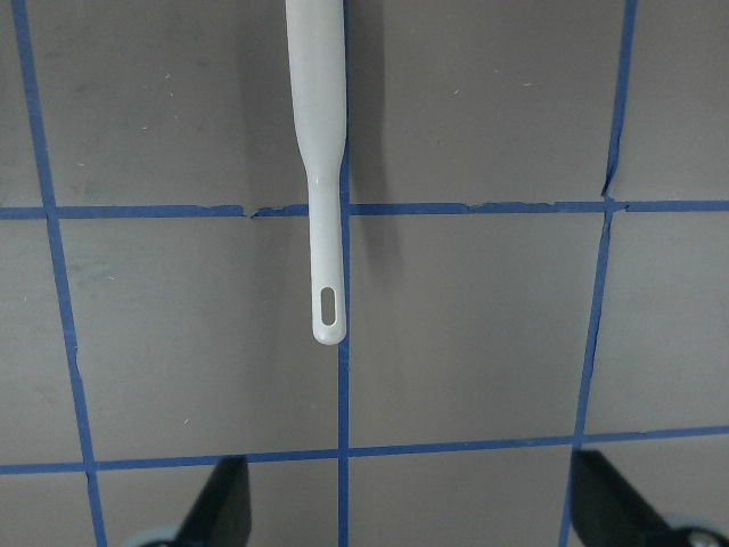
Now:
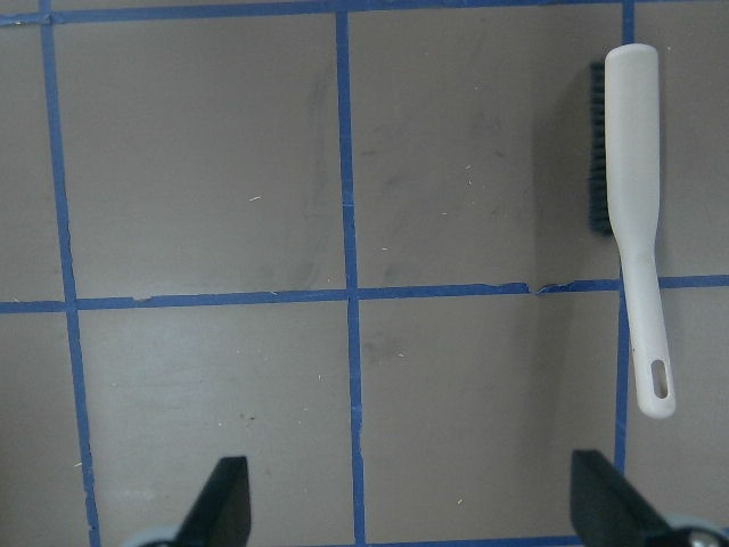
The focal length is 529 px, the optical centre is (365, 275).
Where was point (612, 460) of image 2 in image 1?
[336, 384]
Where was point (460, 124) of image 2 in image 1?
[155, 27]
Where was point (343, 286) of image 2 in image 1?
[39, 204]
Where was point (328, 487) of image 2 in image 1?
[49, 408]
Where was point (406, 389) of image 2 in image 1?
[120, 312]
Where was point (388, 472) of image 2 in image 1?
[111, 394]
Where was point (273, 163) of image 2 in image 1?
out of view
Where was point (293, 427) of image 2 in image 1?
[3, 350]
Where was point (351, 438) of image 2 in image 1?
[67, 360]
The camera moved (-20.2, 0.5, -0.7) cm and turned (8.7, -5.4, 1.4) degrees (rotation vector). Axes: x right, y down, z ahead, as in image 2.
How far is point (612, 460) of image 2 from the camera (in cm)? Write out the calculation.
In image 1: (336, 384)
Lens distortion: small
Corrected for the turn = (336, 384) rotated by (-8.7, 5.4, -1.4) degrees = (390, 471)
Disparity in x = 390 - 612 = -222 px
Pixels from centre = 390 - 365 = 25 px
Depth = (focal length * move right - pixels from centre * move ahead) / disparity = (529 * (-20.2) - 25 * (-0.7)) / (-222) = (-10685.8 - (-17.5)) / (-222) = -10668.3 / (-222) = 48.1 cm
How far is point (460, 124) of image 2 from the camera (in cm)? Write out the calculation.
In image 1: (155, 27)
Lens distortion: small
Corrected for the turn = (155, 27) rotated by (-8.7, 5.4, -1.4) degrees = (216, 129)
Disparity in x = 216 - 460 = -244 px
Pixels from centre = 216 - 365 = -149 px
Depth = (focal length * move right - pixels from centre * move ahead) / disparity = (529 * (-20.2) - (-149) * (-0.7)) / (-244) = (-10685.8 - 104.3) / (-244) = -10790.1 / (-244) = 44.2 cm
